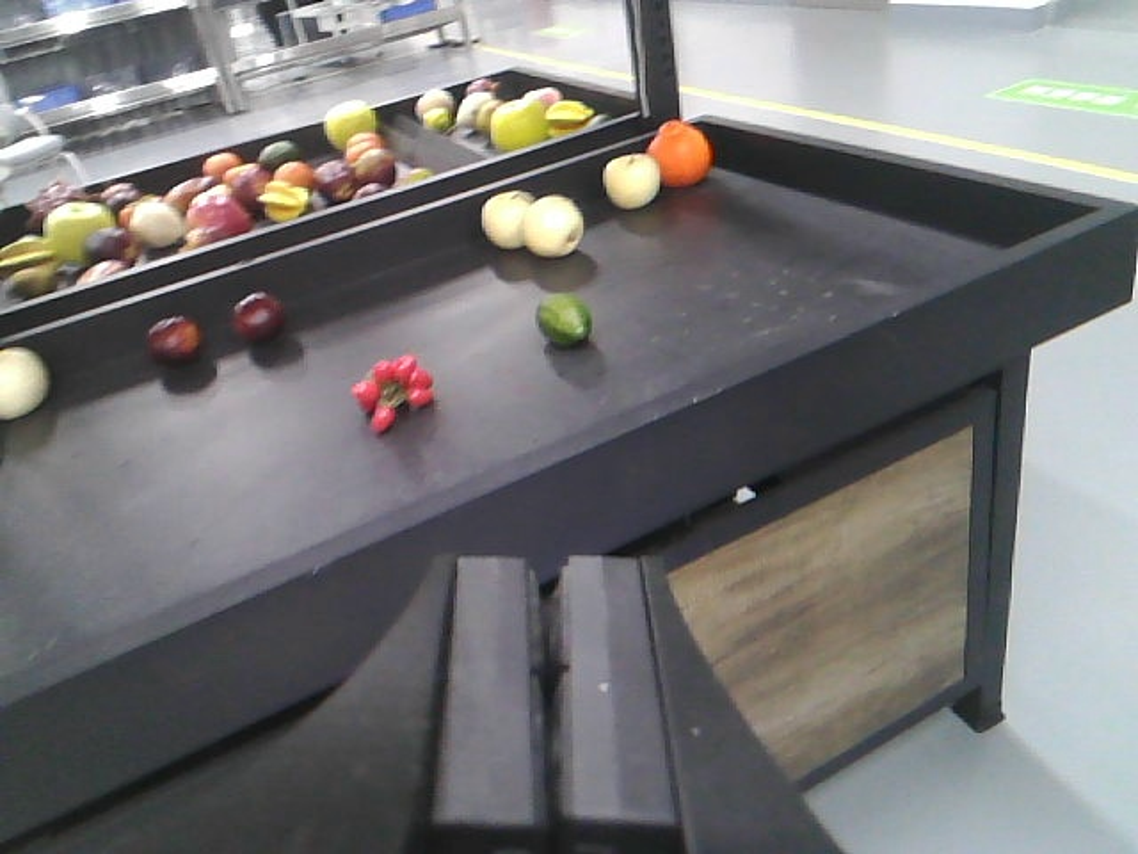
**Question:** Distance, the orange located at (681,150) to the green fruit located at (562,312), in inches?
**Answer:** 19.3 in

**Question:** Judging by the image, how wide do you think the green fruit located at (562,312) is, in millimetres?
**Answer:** 61 mm

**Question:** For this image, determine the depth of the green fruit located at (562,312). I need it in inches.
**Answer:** 37.3 in

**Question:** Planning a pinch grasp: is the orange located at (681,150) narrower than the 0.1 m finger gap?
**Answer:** yes

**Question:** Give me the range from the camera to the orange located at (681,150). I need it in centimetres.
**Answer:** 131.1 cm

